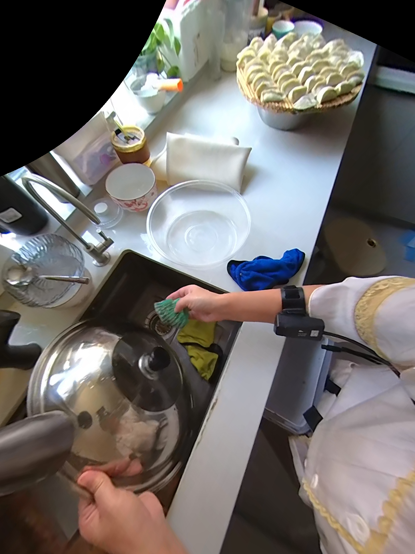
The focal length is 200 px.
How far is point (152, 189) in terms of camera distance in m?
0.498

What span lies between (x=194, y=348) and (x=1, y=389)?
1.399ft

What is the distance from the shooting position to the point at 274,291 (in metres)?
0.349

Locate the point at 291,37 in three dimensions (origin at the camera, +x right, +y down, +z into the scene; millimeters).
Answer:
(267, -760, 625)

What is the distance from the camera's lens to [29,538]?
1.154 ft

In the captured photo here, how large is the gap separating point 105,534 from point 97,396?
6.00 inches

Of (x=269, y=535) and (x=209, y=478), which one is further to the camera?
(x=269, y=535)

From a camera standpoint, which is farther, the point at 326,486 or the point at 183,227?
the point at 183,227

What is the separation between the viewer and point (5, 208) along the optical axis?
409 millimetres

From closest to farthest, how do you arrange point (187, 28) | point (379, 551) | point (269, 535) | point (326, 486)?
point (379, 551) < point (326, 486) < point (269, 535) < point (187, 28)

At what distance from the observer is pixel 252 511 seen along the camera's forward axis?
18.33 inches

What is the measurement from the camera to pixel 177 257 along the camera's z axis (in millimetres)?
494

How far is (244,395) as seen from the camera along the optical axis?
37.9cm

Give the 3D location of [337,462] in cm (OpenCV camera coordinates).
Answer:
(13.7, 19.4, 20.6)

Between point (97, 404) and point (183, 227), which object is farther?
point (183, 227)

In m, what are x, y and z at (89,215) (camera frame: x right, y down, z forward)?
(-0.161, -0.083, 0.267)

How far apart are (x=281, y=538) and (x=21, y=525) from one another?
1.717ft

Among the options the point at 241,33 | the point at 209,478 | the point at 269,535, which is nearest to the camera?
the point at 209,478

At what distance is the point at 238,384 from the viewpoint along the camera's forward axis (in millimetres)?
386

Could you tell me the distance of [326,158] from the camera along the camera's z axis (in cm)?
63.5

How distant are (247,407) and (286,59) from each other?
0.951m

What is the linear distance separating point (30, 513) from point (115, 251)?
0.522 metres

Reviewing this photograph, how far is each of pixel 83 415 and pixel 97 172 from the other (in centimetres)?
54.8
